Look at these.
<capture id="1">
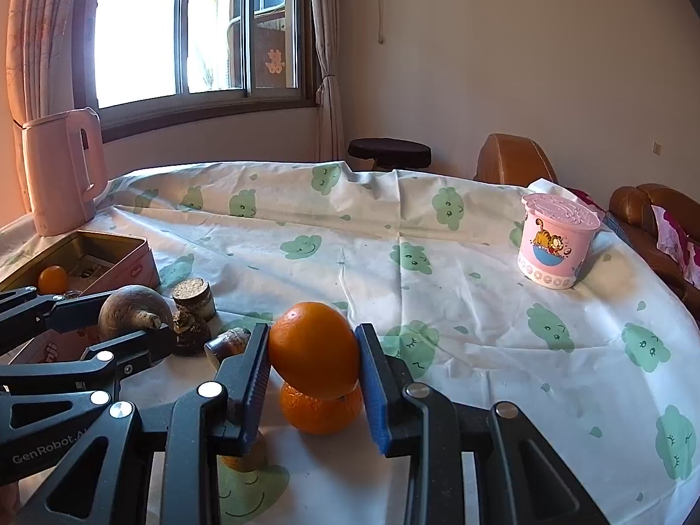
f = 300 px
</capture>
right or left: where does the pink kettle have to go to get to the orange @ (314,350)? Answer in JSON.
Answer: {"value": "right"}
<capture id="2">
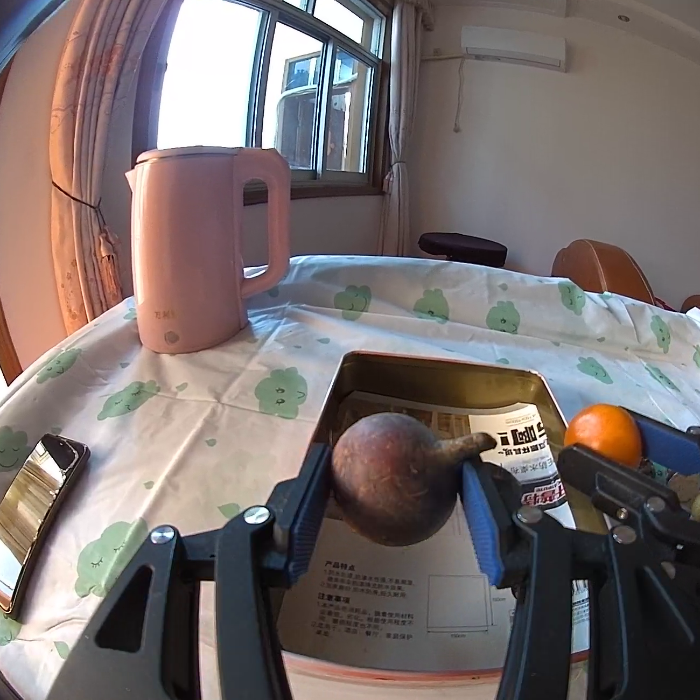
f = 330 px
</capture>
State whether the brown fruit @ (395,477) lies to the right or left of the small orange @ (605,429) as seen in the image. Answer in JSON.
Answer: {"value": "left"}
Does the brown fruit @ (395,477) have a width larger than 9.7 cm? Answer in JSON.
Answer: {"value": false}
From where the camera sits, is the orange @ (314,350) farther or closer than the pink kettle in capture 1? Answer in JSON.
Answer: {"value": "closer"}
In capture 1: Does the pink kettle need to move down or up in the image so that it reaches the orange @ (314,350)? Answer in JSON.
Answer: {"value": "down"}
